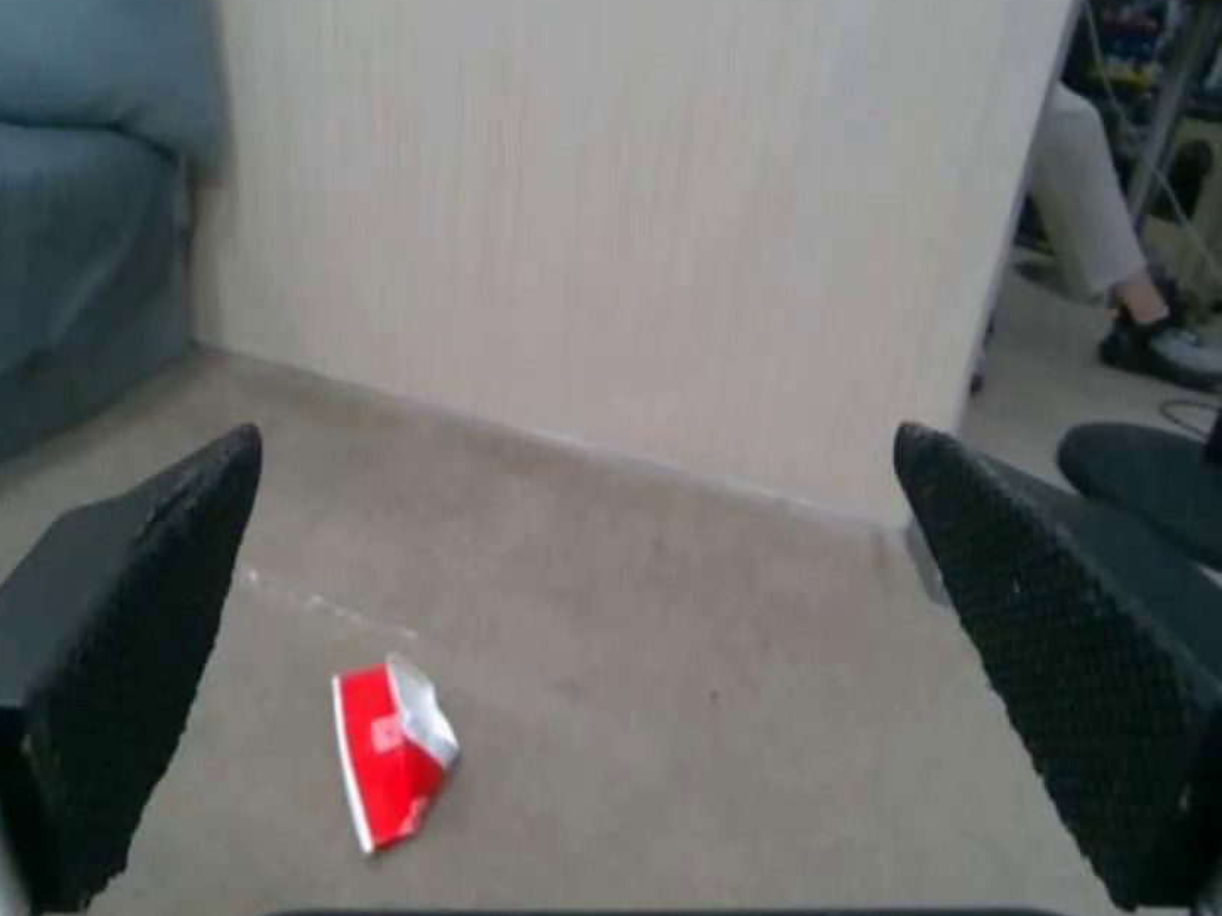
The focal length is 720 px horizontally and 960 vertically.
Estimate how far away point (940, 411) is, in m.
0.999
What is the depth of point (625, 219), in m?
1.028
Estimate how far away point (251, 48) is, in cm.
109.5
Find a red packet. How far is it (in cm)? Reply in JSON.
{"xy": [392, 749], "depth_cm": 63.6}
